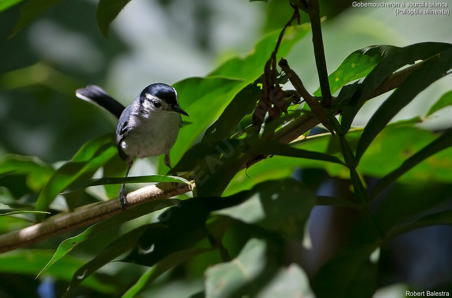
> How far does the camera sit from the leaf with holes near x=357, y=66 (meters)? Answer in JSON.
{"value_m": 0.340}
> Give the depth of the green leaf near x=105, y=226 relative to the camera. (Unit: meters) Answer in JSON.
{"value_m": 0.309}
